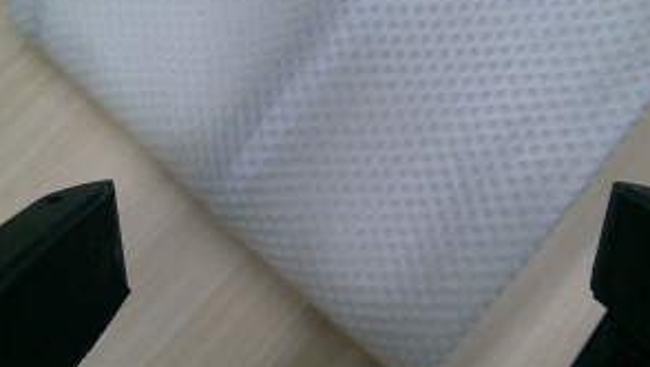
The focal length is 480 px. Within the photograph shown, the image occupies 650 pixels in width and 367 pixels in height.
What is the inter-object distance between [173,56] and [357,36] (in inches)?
2.45

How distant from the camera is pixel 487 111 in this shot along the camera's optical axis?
0.14 meters

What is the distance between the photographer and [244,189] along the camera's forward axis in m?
0.15

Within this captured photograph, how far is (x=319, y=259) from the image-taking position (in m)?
0.15

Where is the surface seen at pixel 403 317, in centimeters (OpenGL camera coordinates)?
(2.3, -3.9, -13.9)

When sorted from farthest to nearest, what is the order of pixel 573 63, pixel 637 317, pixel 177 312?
1. pixel 177 312
2. pixel 573 63
3. pixel 637 317

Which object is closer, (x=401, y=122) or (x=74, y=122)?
(x=401, y=122)

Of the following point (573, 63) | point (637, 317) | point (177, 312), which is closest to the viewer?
point (637, 317)

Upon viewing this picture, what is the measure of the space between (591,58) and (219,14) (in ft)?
0.38

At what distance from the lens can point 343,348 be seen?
0.511 feet

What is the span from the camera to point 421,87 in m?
0.14

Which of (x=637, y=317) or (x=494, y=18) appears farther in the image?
(x=494, y=18)

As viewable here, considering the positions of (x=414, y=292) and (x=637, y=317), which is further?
(x=414, y=292)

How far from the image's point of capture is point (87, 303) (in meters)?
0.08

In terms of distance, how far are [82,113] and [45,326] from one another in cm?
12.8

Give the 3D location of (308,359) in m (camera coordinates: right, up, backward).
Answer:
(-0.005, -0.057, -0.154)

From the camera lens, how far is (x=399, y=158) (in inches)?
5.66

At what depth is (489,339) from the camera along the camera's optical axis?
0.16 m

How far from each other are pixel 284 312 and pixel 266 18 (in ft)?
0.32

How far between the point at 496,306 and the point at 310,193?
0.07m

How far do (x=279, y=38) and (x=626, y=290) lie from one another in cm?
11.9

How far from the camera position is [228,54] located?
0.521 feet

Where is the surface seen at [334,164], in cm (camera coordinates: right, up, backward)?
(0.3, 0.6, -14.8)
